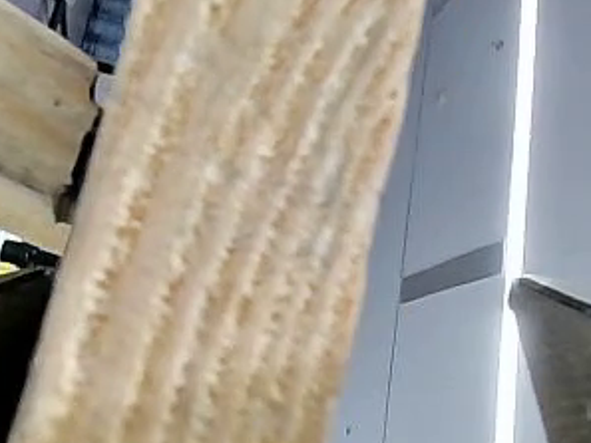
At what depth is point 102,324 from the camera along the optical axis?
6.3 cm

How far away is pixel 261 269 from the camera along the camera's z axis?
0.230 ft

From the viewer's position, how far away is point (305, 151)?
2.88 inches

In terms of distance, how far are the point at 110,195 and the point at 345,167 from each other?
0.028m

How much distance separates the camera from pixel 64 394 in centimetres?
6.0

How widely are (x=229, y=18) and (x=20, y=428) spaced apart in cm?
5.0

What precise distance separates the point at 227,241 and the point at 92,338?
0.018 metres

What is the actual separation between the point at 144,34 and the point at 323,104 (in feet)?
0.072

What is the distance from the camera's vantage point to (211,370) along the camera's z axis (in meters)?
0.066

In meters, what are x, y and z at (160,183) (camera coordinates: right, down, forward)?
(-0.015, -0.004, 0.067)

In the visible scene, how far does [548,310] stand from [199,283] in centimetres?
5.2

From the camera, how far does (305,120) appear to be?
7.3cm

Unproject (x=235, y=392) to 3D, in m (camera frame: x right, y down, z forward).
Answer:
(-0.007, 0.019, 0.067)

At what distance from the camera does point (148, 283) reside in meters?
0.066

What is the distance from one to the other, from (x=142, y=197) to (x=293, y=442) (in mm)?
33

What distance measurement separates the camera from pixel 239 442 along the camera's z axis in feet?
0.217

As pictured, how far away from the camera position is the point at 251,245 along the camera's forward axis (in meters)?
0.070

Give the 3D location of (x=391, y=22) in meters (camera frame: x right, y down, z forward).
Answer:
(0.012, -0.025, 0.078)
